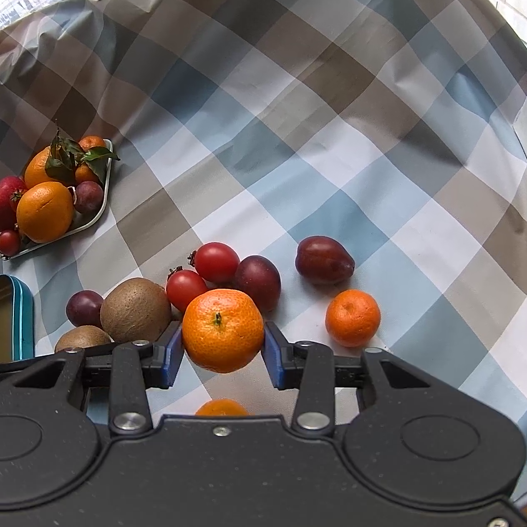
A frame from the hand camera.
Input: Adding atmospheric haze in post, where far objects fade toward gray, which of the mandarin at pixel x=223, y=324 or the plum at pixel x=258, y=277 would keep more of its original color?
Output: the mandarin
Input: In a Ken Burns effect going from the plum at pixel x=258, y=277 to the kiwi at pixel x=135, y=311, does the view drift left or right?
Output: left
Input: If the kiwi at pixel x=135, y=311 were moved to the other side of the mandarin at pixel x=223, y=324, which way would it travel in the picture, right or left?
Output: right
